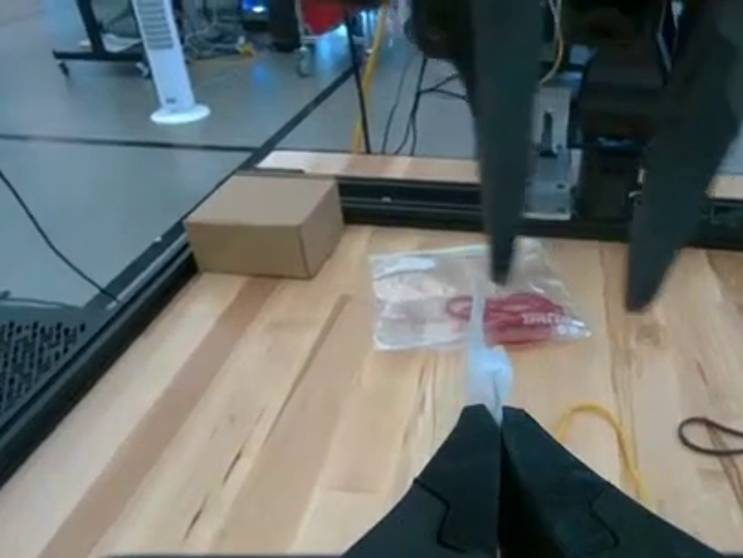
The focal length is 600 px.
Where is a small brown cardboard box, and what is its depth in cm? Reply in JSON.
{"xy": [266, 223], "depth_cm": 50.4}
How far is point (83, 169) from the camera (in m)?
2.725
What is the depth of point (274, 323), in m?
0.474
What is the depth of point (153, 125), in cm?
318.3
